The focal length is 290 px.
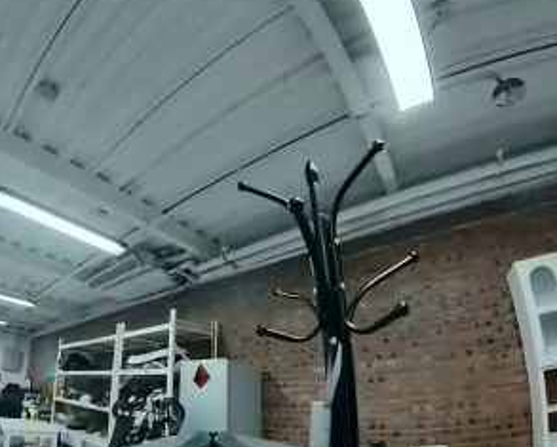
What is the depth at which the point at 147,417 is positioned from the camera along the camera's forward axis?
1975mm

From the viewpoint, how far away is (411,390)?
72.85 inches

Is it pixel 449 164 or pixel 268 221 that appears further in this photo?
pixel 268 221

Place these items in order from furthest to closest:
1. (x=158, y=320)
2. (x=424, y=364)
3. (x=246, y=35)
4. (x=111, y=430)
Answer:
(x=158, y=320), (x=111, y=430), (x=424, y=364), (x=246, y=35)

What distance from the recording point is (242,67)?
161.6cm

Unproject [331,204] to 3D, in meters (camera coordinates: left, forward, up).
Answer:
(-0.501, 2.805, 0.183)

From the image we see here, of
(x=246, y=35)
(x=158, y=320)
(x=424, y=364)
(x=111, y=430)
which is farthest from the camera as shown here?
(x=158, y=320)

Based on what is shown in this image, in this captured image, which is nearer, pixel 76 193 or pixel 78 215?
pixel 76 193

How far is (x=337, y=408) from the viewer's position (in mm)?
416

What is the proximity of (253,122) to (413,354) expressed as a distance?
6.539 ft

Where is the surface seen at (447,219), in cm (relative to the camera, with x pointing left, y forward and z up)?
(-137.2, 230.5, 7.5)

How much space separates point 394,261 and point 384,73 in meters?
1.394

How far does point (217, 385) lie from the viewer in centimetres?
191.9

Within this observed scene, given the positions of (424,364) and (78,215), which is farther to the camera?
(78,215)

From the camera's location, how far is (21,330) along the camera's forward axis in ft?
14.782

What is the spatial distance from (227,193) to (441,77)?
1800 mm

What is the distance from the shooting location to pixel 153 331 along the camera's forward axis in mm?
2479

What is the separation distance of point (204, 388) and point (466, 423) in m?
1.967

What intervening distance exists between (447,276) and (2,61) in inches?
129.00

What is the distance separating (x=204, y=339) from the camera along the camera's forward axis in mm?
2871

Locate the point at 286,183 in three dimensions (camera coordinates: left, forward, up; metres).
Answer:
(-0.067, 2.512, 0.338)

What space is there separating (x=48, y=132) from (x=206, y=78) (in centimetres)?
119.4

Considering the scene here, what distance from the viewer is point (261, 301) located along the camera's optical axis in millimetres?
2826
